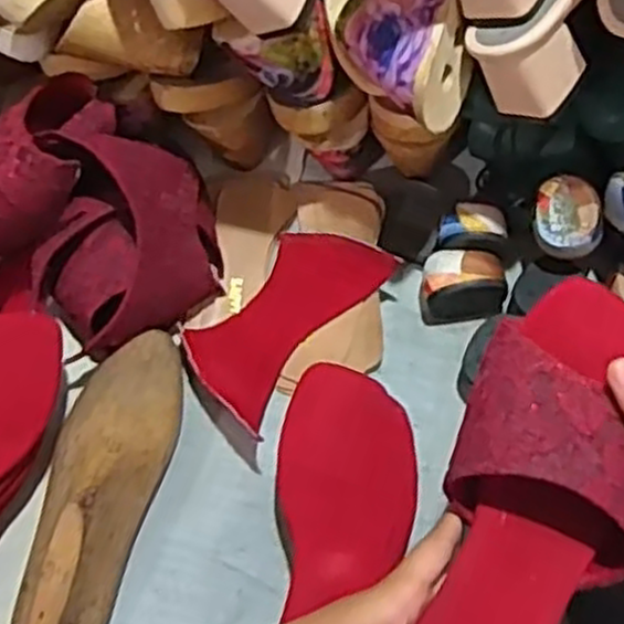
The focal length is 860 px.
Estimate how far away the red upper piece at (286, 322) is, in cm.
64.0
